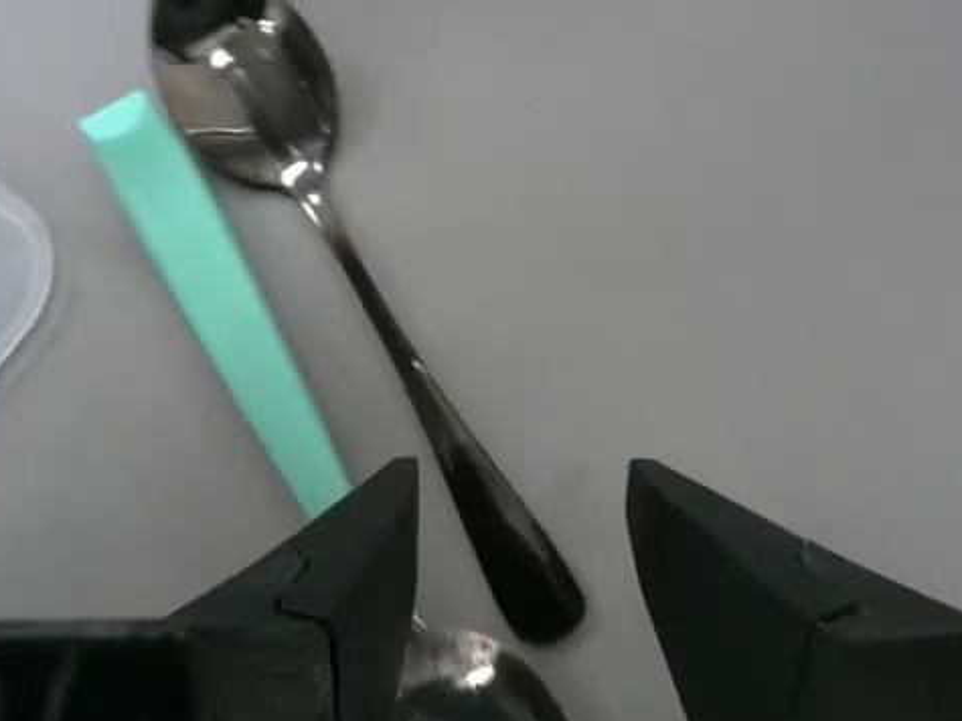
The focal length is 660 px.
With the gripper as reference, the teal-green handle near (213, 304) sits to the left.
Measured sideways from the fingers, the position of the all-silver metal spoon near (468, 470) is 1.0 centimeters left.
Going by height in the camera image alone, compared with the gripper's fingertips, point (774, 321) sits higher.
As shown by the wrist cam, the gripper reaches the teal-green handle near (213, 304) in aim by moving up.
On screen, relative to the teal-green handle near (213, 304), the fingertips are lower.
